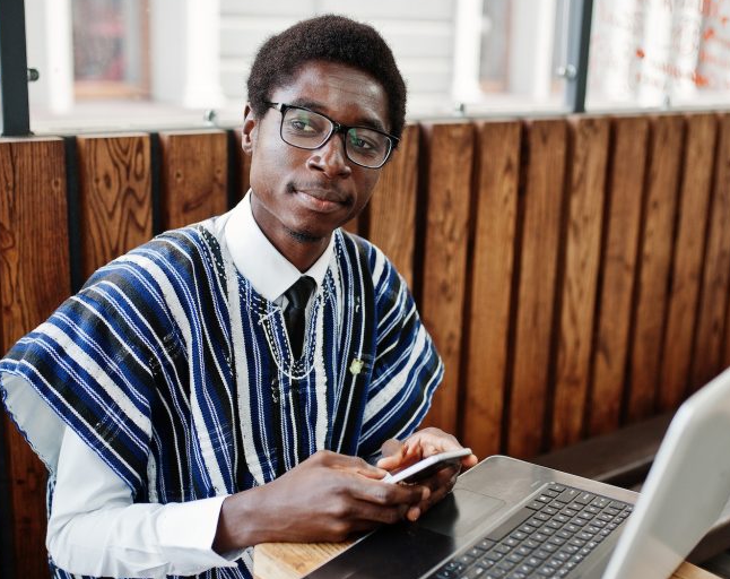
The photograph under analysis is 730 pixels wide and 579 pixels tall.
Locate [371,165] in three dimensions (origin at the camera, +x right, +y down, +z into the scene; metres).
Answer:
(0.01, -0.20, 1.67)

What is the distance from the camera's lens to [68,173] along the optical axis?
2.10 metres

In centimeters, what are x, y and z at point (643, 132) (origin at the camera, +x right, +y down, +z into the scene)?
(93, -52, 341)

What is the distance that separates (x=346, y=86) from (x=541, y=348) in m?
1.86

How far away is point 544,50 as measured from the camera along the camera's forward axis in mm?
3368

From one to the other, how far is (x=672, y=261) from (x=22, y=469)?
2.47 meters

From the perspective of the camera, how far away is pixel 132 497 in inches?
61.5

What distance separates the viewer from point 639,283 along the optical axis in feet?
11.8

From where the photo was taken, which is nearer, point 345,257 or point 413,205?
point 345,257

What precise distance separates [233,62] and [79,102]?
1.48 feet

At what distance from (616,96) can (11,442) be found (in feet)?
7.94

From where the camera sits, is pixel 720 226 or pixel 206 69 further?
pixel 720 226

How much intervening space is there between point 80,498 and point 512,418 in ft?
6.53

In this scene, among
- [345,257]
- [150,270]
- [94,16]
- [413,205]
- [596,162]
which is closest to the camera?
[150,270]

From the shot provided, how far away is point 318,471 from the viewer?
1314 mm

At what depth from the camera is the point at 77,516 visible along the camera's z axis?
4.92ft

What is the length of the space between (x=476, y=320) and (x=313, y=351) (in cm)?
141

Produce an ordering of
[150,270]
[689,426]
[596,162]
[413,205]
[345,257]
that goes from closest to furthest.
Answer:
[689,426] < [150,270] < [345,257] < [413,205] < [596,162]

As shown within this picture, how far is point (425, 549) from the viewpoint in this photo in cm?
127

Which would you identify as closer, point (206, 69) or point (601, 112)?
point (206, 69)

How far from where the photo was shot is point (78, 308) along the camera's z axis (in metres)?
1.53

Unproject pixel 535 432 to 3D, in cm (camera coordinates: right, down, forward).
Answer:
(57, 48, 338)

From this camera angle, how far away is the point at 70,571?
1.52 m
